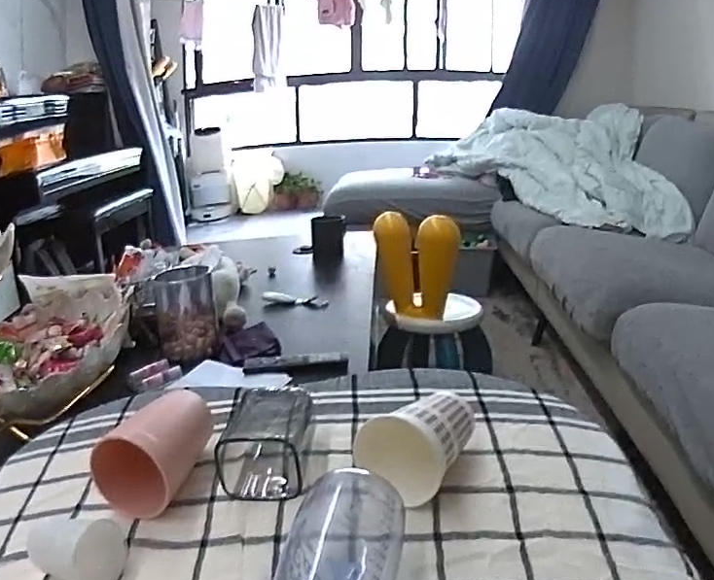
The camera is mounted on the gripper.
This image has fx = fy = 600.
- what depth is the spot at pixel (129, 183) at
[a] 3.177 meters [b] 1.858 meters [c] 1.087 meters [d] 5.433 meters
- a
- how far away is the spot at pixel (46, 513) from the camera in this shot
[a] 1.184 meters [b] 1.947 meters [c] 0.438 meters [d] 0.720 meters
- c
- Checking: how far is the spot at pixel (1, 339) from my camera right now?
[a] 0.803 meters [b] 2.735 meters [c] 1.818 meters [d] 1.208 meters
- a
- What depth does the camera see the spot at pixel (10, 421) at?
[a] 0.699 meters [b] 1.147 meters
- a
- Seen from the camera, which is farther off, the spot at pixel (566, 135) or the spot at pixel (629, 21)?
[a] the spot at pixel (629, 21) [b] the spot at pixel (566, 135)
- a
